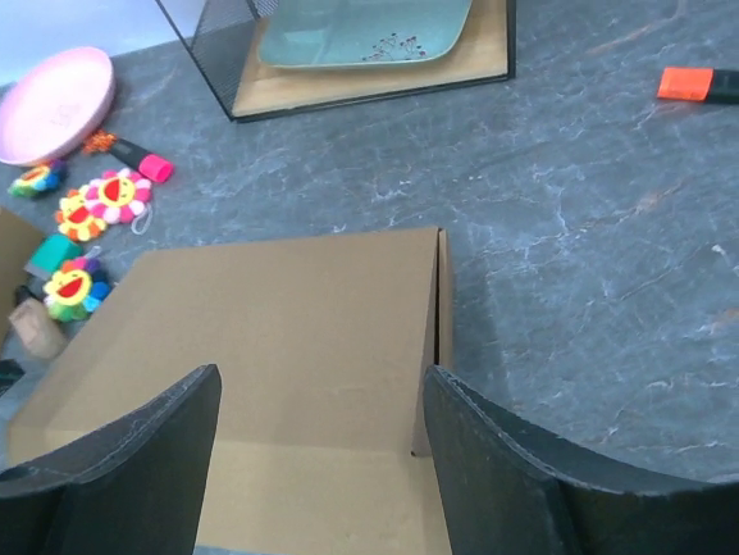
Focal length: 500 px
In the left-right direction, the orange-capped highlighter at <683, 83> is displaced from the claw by 283 mm right.
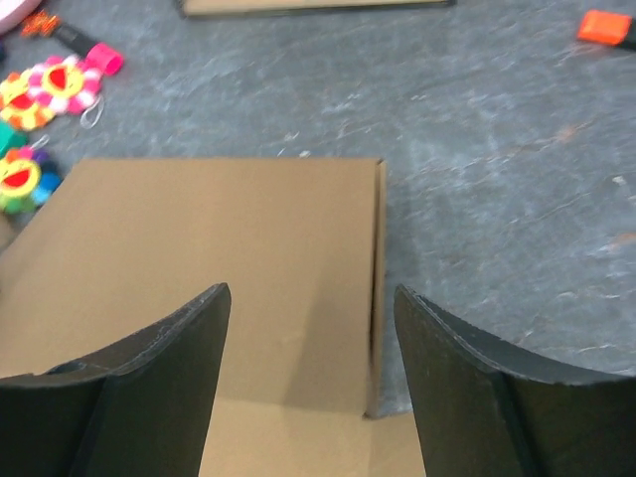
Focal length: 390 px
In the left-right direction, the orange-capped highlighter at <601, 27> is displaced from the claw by 258 mm right.
